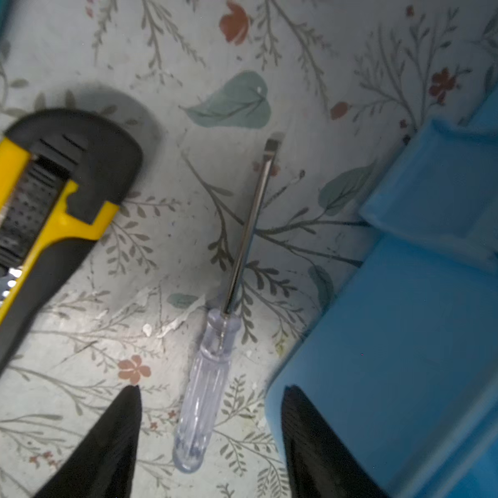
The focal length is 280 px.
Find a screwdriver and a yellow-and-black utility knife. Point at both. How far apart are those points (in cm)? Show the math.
Screwdriver: at (223, 324), depth ≈ 13.0 cm
Yellow-and-black utility knife: at (35, 213), depth ≈ 8.7 cm
Gap across the image ≈ 7.5 cm
Depth gap = 13.0 - 8.7 = 4.3 cm
Straight-line distance = √(gap across the image² + depth gap²) = √(7.5² + 4.3²) = 8.6 cm
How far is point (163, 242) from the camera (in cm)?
11.5
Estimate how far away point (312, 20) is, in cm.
10.6
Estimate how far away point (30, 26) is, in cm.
8.9
